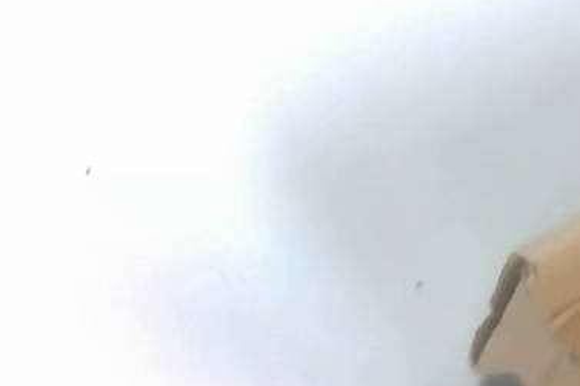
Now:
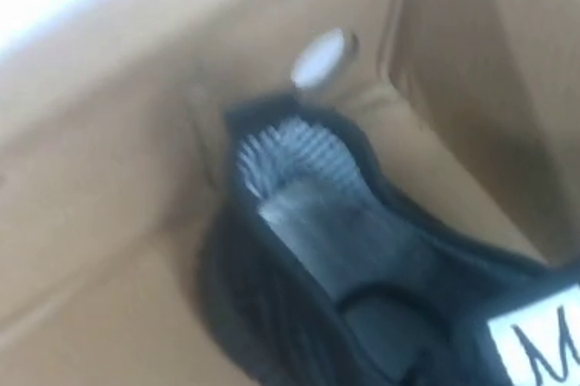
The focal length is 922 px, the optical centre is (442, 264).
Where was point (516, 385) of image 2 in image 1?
out of view
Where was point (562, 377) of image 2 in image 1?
out of view
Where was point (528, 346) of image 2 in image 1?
out of view
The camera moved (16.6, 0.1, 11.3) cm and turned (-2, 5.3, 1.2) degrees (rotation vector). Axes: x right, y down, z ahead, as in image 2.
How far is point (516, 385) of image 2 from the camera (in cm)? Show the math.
In image 1: out of view, so can't triangulate
Depth ≈ 23.5 cm
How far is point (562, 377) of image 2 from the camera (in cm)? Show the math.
In image 1: out of view, so can't triangulate
Depth ≈ 23.7 cm
